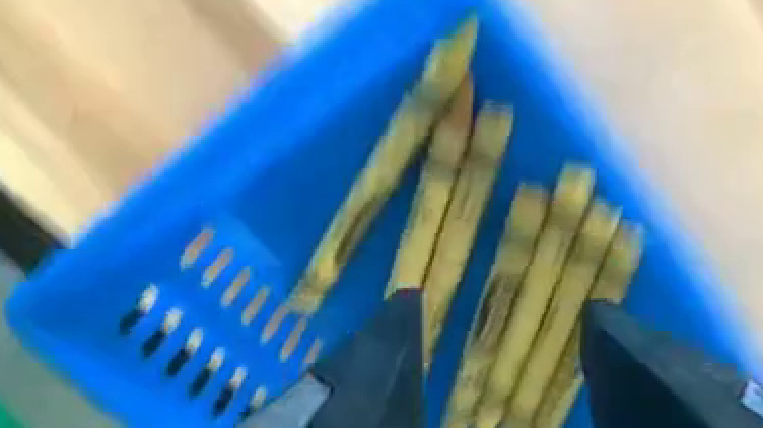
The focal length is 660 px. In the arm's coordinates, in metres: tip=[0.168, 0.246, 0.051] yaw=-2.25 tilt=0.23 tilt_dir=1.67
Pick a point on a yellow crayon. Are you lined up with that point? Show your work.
Yellow crayon: at (528, 209)
Where the gripper would land: (541, 168)
Offset right in the image ~ -0.002 m
Offset up in the image ~ -0.010 m
Image right, in the arm's axes = (cos(yaw), sin(yaw)) = (cos(-2.25), sin(-2.25)) = (-0.628, -0.778)
Image up, in the arm's axes = (-sin(yaw), cos(yaw)) = (0.778, -0.628)
Move = offset right * image right + offset up * image up = -0.002 * (-0.628, -0.778) + (-0.010) * (0.778, -0.628) = (-0.007, 0.008) m
Target = tip + move = (0.168, 0.246) + (-0.007, 0.008) = (0.161, 0.254) m
Distance to move = sqrt((-0.007)**2 + 0.008**2) = 0.011 m
Lined up (within 0.02 m)? 0.011 < 0.02, so yes
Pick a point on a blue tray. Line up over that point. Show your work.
Blue tray: at (293, 124)
Where the gripper would land: (541, 168)
Offset right in the image ~ -0.055 m
Offset up in the image ~ 0.014 m
Image right, in the arm's axes = (cos(yaw), sin(yaw)) = (cos(-2.25), sin(-2.25)) = (-0.628, -0.778)
Image up, in the arm's axes = (-sin(yaw), cos(yaw)) = (0.778, -0.628)
Move = offset right * image right + offset up * image up = -0.055 * (-0.628, -0.778) + 0.014 * (0.778, -0.628) = (0.045, 0.034) m
Target = tip + move = (0.168, 0.246) + (0.045, 0.034) = (0.213, 0.280) m
Distance to move = sqrt(0.045**2 + 0.034**2) = 0.056 m
Already lined up (within 0.02 m)? 0.056 >= 0.02, so no
